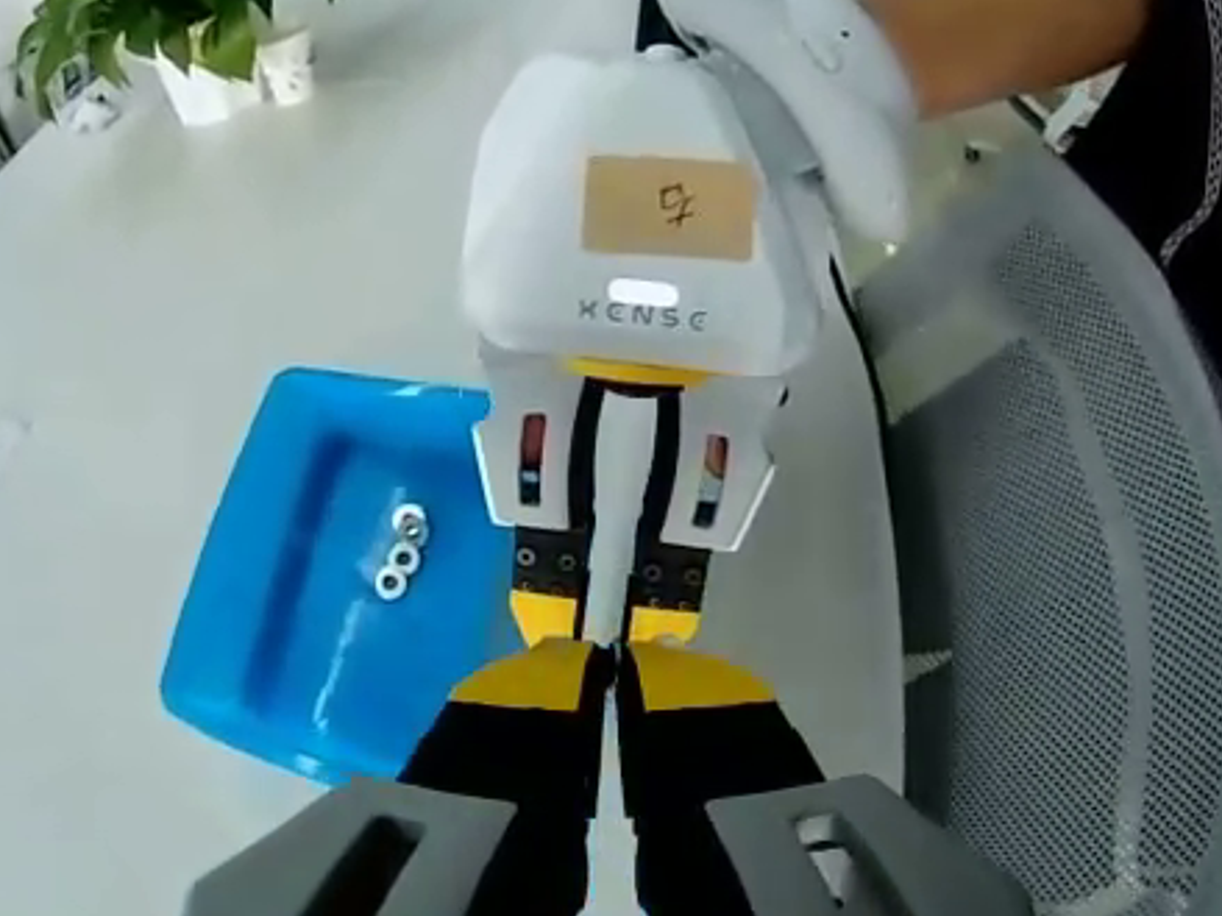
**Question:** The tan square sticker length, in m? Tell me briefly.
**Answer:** Probably 0.025 m.

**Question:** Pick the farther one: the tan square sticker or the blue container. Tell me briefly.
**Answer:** The blue container, by depth.

